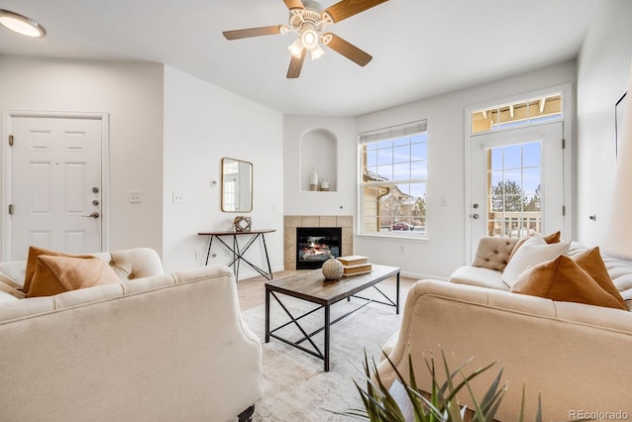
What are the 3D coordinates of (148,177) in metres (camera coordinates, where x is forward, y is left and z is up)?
(2.94, 1.85, 0.37)

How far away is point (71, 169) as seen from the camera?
2.88m

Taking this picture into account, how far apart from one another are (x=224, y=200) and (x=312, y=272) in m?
1.85

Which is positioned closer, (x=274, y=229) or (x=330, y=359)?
(x=330, y=359)

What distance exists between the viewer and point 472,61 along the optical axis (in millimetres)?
2826

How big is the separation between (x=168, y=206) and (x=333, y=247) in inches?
100

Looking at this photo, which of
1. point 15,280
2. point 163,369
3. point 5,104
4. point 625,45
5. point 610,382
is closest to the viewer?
point 610,382

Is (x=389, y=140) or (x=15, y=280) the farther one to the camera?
(x=389, y=140)

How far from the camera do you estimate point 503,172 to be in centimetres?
324

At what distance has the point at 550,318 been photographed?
73 centimetres

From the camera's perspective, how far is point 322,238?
454cm

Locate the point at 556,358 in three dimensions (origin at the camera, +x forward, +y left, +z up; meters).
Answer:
(0.72, -0.64, -0.39)

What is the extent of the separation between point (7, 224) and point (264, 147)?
2940 millimetres

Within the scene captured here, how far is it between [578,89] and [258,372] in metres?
3.80

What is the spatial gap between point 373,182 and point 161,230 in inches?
122

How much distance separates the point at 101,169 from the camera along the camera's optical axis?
9.54 ft

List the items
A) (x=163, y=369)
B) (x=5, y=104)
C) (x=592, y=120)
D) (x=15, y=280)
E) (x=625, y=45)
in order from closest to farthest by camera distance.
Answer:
(x=163, y=369) < (x=15, y=280) < (x=625, y=45) < (x=592, y=120) < (x=5, y=104)

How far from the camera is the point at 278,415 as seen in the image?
129 cm

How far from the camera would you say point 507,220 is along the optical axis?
3209 millimetres

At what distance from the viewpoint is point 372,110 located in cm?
422

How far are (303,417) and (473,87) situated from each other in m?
3.90

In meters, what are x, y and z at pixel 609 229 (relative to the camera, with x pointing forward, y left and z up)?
(0.58, -0.63, -0.04)

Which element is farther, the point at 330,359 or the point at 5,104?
the point at 5,104
